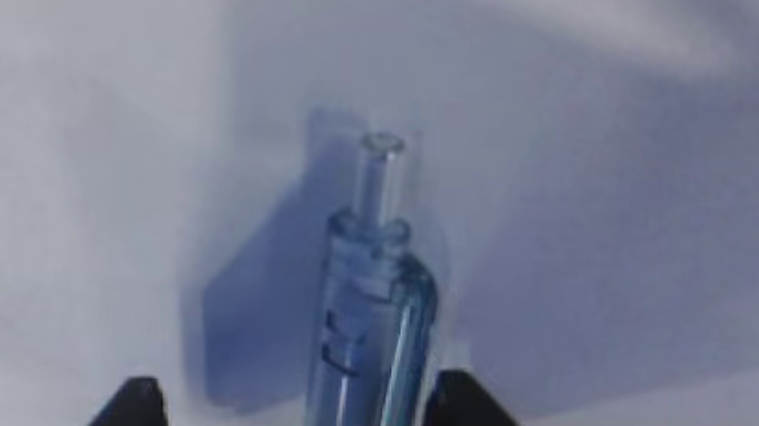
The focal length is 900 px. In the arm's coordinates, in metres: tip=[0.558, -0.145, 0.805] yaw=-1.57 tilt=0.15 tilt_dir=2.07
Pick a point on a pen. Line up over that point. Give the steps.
Pen: at (357, 414)
Spot straight below the gripper: (293, 359)
Offset right in the image ≈ 0.009 m
Offset up in the image ≈ -0.002 m
Image right, in the arm's axes = (cos(yaw), sin(yaw)) = (cos(-1.57), sin(-1.57)) = (0.001, -1.000)
Image up, in the arm's axes = (-sin(yaw), cos(yaw)) = (1.000, 0.001)
Move = offset right * image right + offset up * image up = 0.009 * (0.001, -1.000) + (-0.002) * (1.000, 0.001) = (-0.002, -0.009) m
Target = tip + move = (0.558, -0.145) + (-0.002, -0.009) = (0.556, -0.154) m
Length of the move = sqrt((-0.002)^2 + (-0.009)^2) = 0.009 m
Lined up before the move (within 0.02 m)? 0.009 < 0.02, so yes
